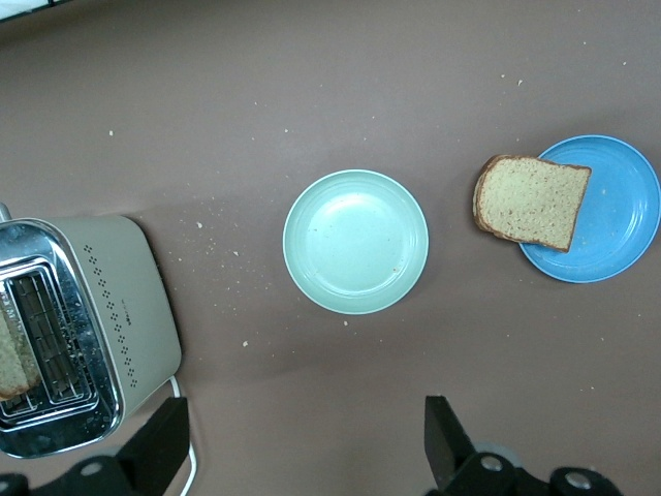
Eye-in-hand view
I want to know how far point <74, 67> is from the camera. 55.0 cm
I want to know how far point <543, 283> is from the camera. 56.8 cm
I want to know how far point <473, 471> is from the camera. 10.0 cm
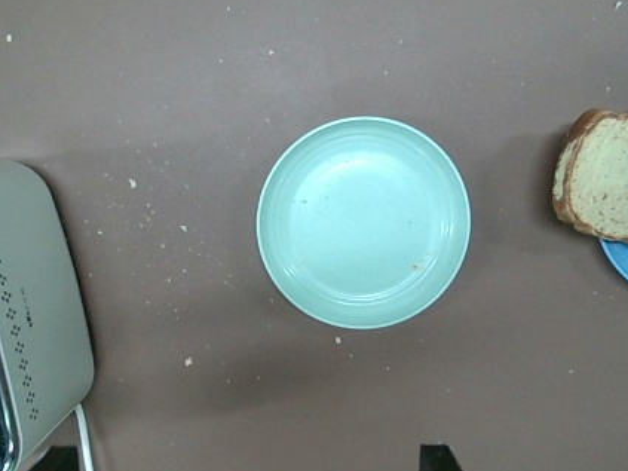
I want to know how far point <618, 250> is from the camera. 55.6 cm
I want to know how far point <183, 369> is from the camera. 57.1 cm
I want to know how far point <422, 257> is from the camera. 55.8 cm
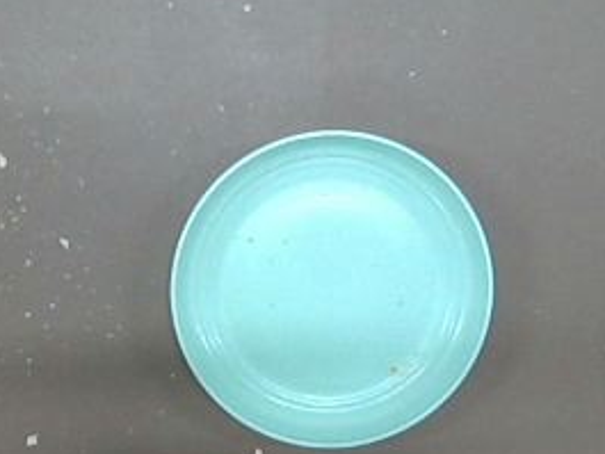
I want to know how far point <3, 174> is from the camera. 55.3 cm
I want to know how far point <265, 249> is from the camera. 56.3 cm
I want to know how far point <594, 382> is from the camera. 58.7 cm
